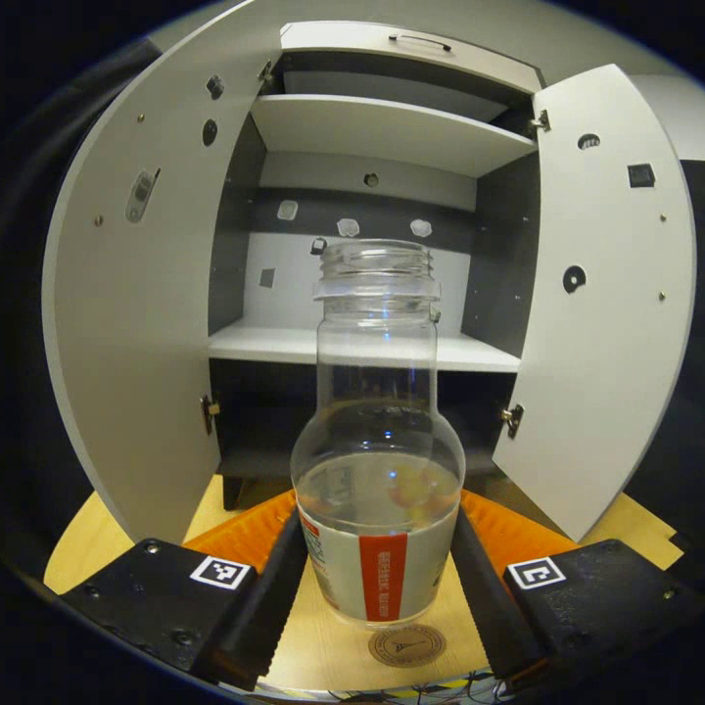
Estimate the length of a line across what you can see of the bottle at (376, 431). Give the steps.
Actual size: about 5.4 cm
Edge pixels: (308, 422), (461, 444)
Size in pixels = sqrt((461 - 308)^2 + (444 - 422)^2) = 155 px
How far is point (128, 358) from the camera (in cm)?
19.5
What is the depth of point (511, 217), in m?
0.494
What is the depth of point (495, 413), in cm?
52.4
